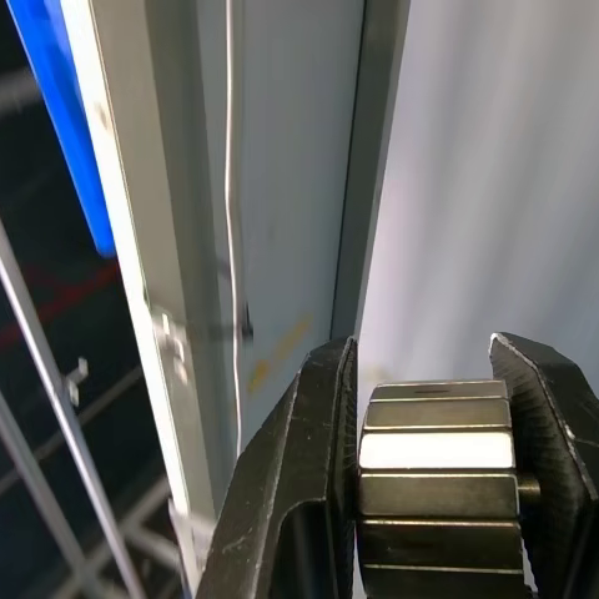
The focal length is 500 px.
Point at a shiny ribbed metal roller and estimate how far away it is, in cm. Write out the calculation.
Pixel: (438, 529)
Edges: (359, 492), (517, 488)
Size in the image = √((517 - 359)² + (492 - 488)²) = 158 px
Actual size ≈ 2.3 cm
Depth = focal length × actual size / size in the image = 500 × 2.3 / 158 = 7.3 cm
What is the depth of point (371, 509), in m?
0.07
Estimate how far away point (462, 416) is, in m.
0.08
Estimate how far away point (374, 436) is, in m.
0.08
